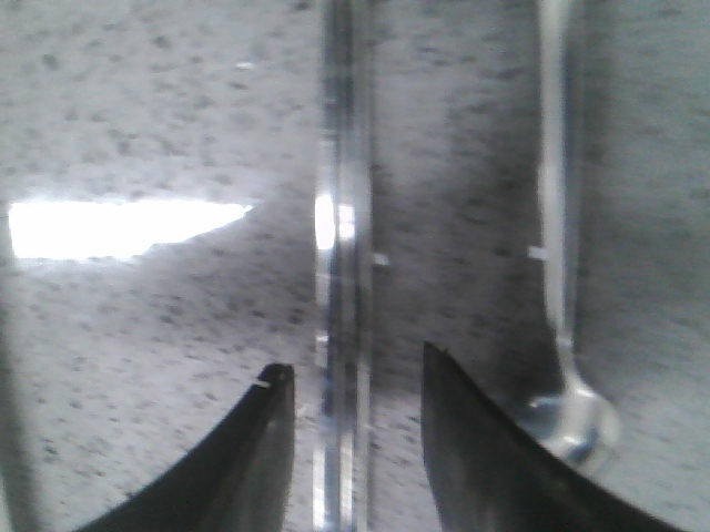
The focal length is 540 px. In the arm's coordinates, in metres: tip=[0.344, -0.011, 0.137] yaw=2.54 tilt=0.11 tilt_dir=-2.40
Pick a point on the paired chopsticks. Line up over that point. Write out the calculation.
Paired chopsticks: pixel (342, 222)
Where the gripper would land: (361, 350)
Error right in the image ~ -0.004 m
Error up in the image ~ 0.034 m
Image right, in the arm's axes = (cos(yaw), sin(yaw)) = (cos(2.54), sin(2.54)) = (-0.824, 0.566)
Image up, in the arm's axes = (-sin(yaw), cos(yaw)) = (-0.566, -0.824)
Move = error right * image right + error up * image up = -0.004 * (-0.824, 0.566) + 0.034 * (-0.566, -0.824) = (-0.016, -0.030) m
New position = tip + move = (0.344, -0.011) + (-0.016, -0.030) = (0.328, -0.041) m
Length of the move = sqrt((-0.016)**2 + (-0.030)**2) = 0.034 m
Lined up to begin with (within 0.02 m)? 0.034 >= 0.02, so no
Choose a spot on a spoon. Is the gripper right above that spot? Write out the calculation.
Spoon: pixel (560, 222)
Where the gripper would land: (361, 350)
Error right in the image ~ 0.051 m
Error up in the image ~ 0.032 m
Image right, in the arm's axes = (cos(yaw), sin(yaw)) = (cos(2.54), sin(2.54)) = (-0.824, 0.566)
Image up, in the arm's axes = (-sin(yaw), cos(yaw)) = (-0.566, -0.824)
Move = error right * image right + error up * image up = 0.051 * (-0.824, 0.566) + 0.032 * (-0.566, -0.824) = (-0.060, 0.002) m
New position = tip + move = (0.344, -0.011) + (-0.060, 0.002) = (0.284, -0.009) m
Length of the move = sqrt((-0.060)**2 + 0.002**2) = 0.060 m
Lined up (within 0.02 m)? 0.060 >= 0.02, so no
